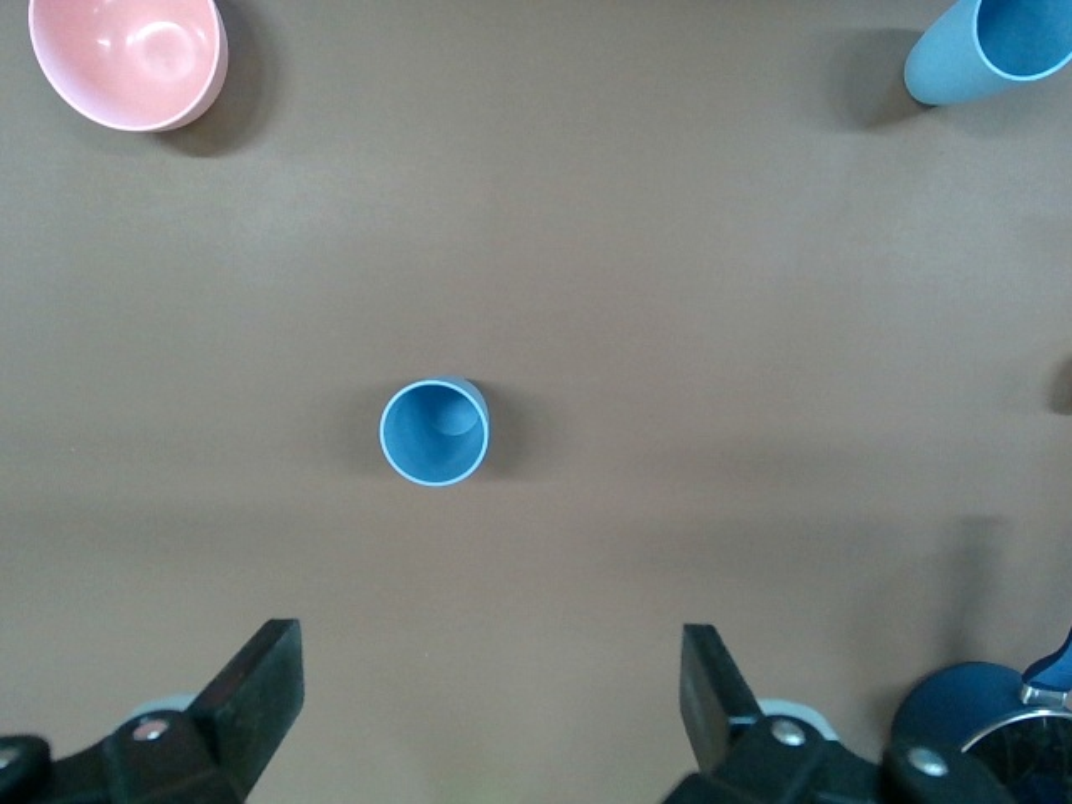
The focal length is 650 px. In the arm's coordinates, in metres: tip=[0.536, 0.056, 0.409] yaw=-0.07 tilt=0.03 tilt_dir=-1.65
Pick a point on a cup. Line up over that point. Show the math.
Cup: at (438, 422)
Where the gripper would land: (523, 404)
Error right in the picture ≈ -0.075 m
Error up in the picture ≈ -0.014 m
Picture right, in the arm's axes = (cos(yaw), sin(yaw)) = (cos(-0.07), sin(-0.07)) = (0.998, -0.070)
Picture up, in the arm's axes = (-sin(yaw), cos(yaw)) = (0.070, 0.998)
Move = error right * picture right + error up * picture up = -0.075 * (0.998, -0.070) + (-0.014) * (0.070, 0.998) = (-0.076, -0.009) m
Target = tip + move = (0.536, 0.056) + (-0.076, -0.009) = (0.460, 0.047) m
Length of the move = sqrt((-0.076)^2 + (-0.009)^2) = 0.077 m
Lined up already (within 0.02 m)? 0.077 >= 0.02, so no
